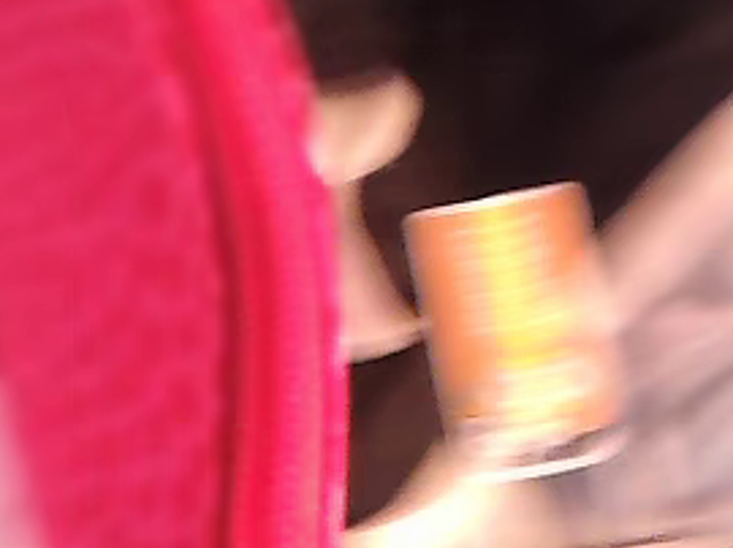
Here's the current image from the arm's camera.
Compute the depth of the surface at (715, 272) in camera coordinates. In centimeters, please. Reply in plain English.

I'd say 43.3 cm.

Compute the depth of the surface at (514, 432) in camera coordinates. In centimeters, please. Reply in plain English.

I'd say 43.2 cm.

Compute the depth of the surface at (473, 1) in camera coordinates. In centimeters, please. Reply in plain English.

I'd say 47.1 cm.

Compute the depth of the surface at (500, 476) in camera coordinates. In centimeters, please. Reply in plain English.

I'd say 43.0 cm.

Compute the depth of the surface at (674, 519) in camera coordinates. In centimeters, please. Reply in plain English.

I'd say 42.9 cm.

Compute the depth of the surface at (574, 158) in camera coordinates. In centimeters, please. Reply in plain English.

I'd say 45.3 cm.

What distance is the surface at (617, 158) from the camera at? In centimeters, please. Reply in plain English.

Roughly 44.6 cm.

